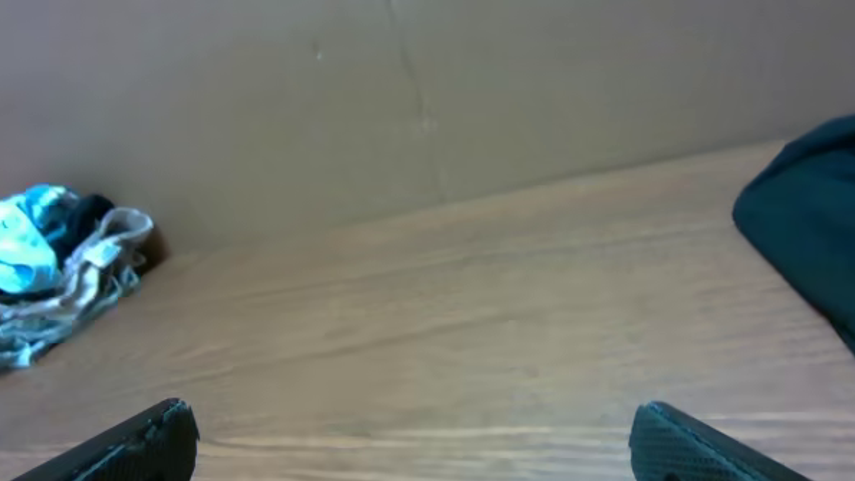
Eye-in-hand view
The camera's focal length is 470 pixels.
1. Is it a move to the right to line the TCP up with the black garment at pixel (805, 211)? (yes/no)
yes
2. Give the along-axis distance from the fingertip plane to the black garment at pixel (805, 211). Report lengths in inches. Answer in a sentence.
Projected onto the approach axis, the distance from the fingertips to the black garment at pixel (805, 211) comes to 11.4 inches.
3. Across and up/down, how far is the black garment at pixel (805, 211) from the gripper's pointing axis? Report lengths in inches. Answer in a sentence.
To line the gripper up with the black garment at pixel (805, 211) in its own frame, it should move 12.6 inches right and 2.1 inches down.
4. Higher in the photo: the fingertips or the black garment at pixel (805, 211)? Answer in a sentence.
The black garment at pixel (805, 211) is higher in the photo.
